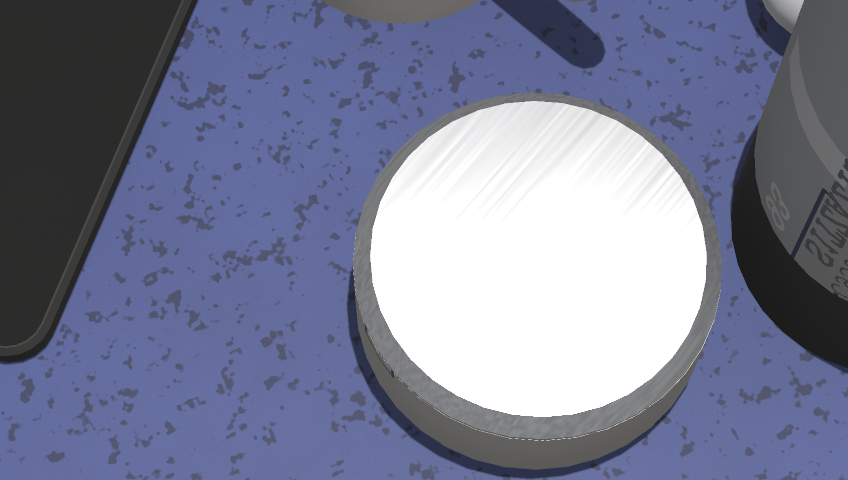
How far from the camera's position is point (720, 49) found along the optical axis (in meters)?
0.551

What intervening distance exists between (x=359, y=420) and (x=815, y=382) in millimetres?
110

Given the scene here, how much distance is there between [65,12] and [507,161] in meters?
0.124

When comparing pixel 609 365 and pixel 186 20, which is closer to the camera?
pixel 609 365

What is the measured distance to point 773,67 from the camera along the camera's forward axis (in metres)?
0.549

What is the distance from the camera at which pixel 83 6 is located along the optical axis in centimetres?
54.5

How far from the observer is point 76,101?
1.758 ft

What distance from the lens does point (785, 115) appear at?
1.500 ft

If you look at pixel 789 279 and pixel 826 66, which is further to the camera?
pixel 789 279

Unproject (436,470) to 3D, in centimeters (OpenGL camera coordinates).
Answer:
(0.3, -5.5, -51.2)

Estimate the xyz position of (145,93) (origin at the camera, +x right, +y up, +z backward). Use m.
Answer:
(-0.069, 0.036, -0.537)

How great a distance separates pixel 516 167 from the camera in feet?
1.644

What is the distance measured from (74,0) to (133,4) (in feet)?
0.049

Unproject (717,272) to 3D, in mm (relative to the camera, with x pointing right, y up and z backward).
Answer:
(67, -7, -495)

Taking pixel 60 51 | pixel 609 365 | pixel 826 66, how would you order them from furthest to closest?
pixel 60 51, pixel 609 365, pixel 826 66

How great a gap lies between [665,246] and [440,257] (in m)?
0.052

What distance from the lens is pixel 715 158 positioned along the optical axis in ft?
1.772

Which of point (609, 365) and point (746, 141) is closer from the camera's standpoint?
point (609, 365)

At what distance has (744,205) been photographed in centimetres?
51.2

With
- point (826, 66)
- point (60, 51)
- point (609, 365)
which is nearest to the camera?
point (826, 66)

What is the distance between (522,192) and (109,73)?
113 mm

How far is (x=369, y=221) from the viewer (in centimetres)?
49.8

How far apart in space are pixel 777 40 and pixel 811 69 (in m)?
0.124
